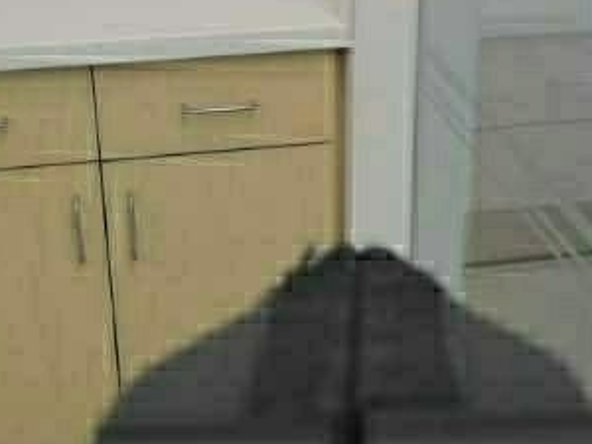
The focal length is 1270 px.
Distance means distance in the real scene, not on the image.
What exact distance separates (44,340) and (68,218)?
0.625 feet

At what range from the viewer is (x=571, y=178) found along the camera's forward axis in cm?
118.6

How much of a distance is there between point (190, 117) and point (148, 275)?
0.790 ft

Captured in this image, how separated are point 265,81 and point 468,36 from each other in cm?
32.6

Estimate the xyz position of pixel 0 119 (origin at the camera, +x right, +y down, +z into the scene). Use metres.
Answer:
(-0.376, -0.132, 1.662)

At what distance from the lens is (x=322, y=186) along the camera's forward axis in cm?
178.1

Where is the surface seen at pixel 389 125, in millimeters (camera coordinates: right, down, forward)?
(125, -130, 1703)

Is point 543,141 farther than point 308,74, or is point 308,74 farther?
point 308,74

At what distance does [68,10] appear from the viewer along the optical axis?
1733mm

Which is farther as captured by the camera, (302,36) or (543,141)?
(302,36)

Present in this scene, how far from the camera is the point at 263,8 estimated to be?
173.0cm

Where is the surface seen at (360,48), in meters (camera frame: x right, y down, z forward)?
(0.083, -0.226, 1.651)

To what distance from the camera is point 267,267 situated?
181.6 cm

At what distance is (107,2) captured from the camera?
5.812 feet

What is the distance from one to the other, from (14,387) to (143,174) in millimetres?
371

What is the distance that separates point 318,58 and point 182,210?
0.281m

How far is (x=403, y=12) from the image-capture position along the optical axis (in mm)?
1637

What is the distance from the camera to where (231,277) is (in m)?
1.819

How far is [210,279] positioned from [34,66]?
396 mm

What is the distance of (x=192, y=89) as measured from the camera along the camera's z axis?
1.685m
